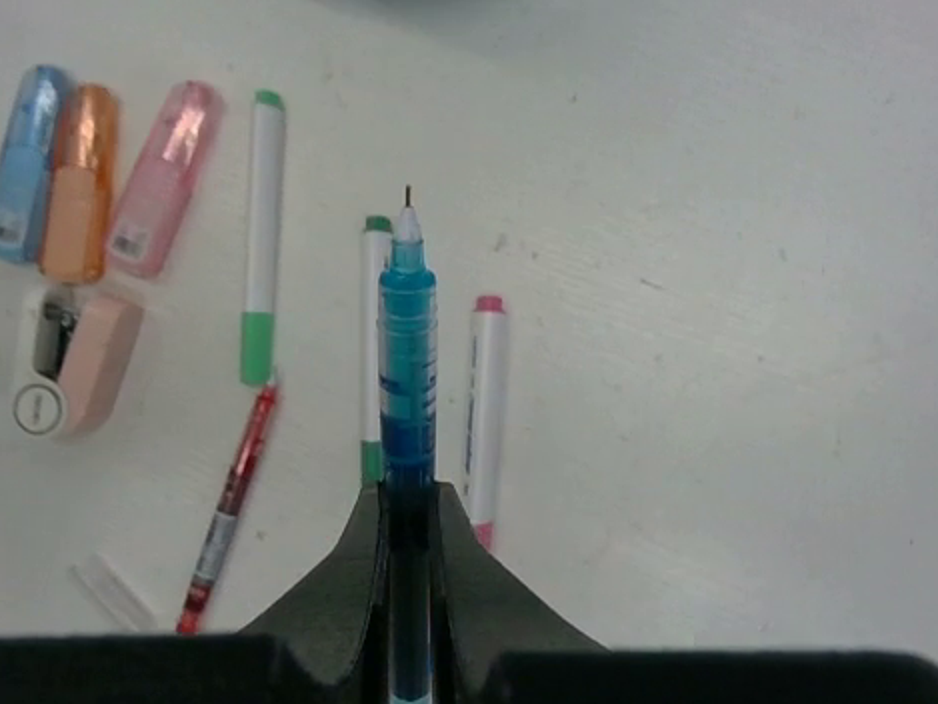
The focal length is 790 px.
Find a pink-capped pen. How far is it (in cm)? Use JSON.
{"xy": [147, 217], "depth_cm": 32.9}
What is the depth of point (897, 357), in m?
0.309
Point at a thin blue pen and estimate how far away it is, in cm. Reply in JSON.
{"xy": [409, 285], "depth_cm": 11.8}
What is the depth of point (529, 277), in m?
0.324
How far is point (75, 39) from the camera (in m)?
0.344
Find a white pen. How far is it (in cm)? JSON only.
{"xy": [271, 115], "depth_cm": 32.7}
